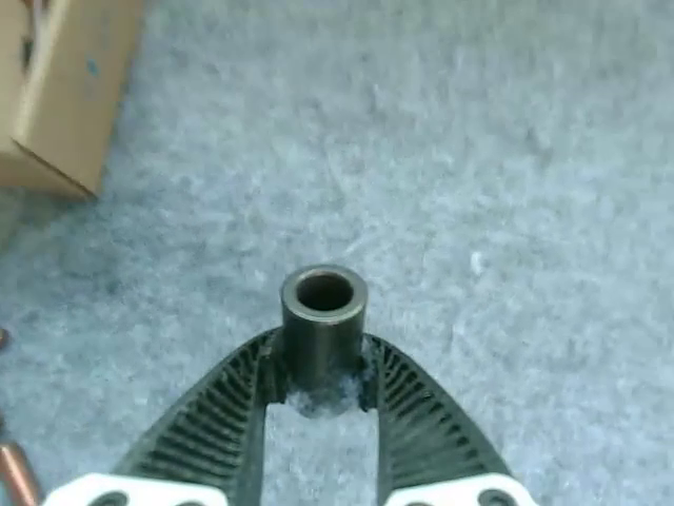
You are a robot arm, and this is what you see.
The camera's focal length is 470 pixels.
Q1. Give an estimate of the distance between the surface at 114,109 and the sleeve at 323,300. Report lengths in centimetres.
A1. 15.6

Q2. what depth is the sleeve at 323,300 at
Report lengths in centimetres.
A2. 11.3

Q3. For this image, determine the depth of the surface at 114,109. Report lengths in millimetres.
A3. 209

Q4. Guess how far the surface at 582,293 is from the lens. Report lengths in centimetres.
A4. 20.1

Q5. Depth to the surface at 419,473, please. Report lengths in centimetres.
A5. 8.1

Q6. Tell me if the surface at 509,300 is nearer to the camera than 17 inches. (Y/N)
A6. Y

